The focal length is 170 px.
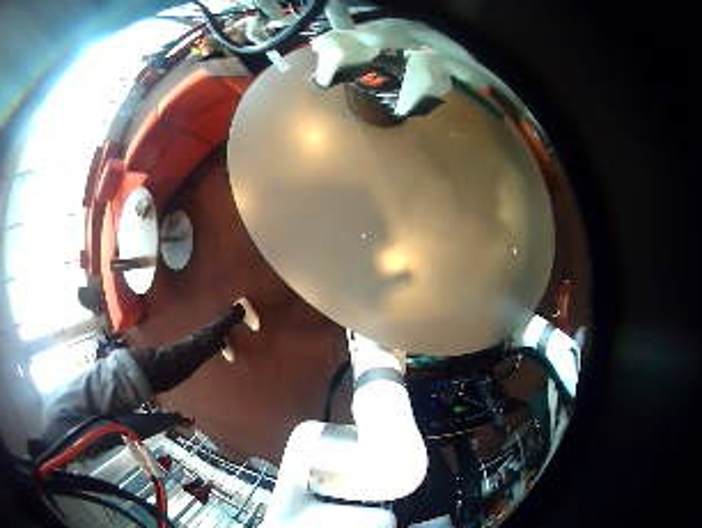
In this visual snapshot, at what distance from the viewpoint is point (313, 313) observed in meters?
1.103

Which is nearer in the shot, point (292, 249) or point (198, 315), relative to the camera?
point (292, 249)

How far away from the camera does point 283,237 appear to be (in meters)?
0.312

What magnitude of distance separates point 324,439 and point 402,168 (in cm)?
41.4

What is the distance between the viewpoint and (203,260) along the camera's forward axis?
3.563 feet

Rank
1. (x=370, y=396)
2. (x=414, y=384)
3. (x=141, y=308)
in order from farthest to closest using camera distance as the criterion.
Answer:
(x=141, y=308) > (x=414, y=384) > (x=370, y=396)

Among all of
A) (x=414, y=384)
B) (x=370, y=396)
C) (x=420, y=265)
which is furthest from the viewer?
(x=414, y=384)

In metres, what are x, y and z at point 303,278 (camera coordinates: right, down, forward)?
(-0.087, 0.027, 0.315)

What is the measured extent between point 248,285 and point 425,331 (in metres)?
1.177

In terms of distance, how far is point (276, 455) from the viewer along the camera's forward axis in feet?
3.836

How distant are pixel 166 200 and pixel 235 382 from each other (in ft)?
6.532

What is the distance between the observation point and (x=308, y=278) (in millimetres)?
315

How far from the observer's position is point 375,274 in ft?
1.028

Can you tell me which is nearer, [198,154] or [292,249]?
[292,249]

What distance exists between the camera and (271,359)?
1110 millimetres

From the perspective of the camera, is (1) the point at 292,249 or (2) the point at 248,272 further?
(2) the point at 248,272

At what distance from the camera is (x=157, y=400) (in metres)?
1.183

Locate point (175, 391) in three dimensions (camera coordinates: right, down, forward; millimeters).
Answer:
(-2493, 1881, 1158)

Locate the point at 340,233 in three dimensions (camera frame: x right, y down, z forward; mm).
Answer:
(-17, -55, 311)

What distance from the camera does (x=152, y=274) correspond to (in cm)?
62.7

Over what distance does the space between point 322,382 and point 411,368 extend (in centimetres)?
103.9

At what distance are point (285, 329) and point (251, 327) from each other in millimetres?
278

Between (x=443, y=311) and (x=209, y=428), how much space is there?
325.1 centimetres
